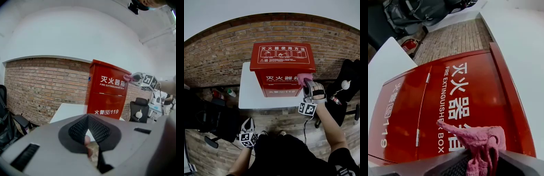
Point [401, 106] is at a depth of 250 mm.
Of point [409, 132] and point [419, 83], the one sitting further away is point [419, 83].
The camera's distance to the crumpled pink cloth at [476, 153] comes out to 75 mm.
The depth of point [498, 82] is 172 mm.
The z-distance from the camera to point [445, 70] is 264 mm.
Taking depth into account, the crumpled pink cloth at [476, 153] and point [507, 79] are 148 mm apart.
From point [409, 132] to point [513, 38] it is 1236 mm.
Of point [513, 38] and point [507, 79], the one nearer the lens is point [507, 79].
